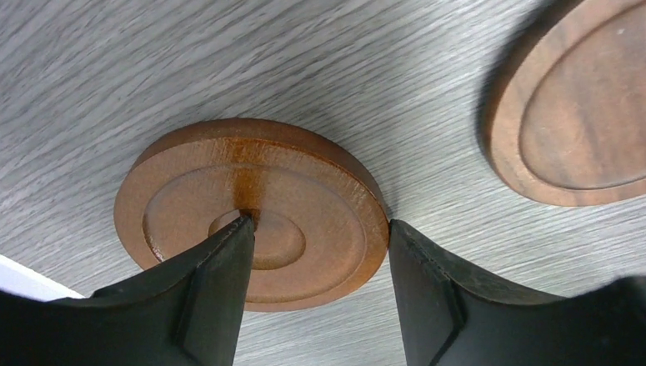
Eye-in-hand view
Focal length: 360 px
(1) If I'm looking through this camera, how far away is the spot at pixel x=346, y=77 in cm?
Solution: ~11.0 cm
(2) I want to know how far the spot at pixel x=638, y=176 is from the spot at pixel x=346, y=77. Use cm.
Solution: ~11.1 cm
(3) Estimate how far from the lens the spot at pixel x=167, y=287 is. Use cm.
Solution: ~7.6 cm
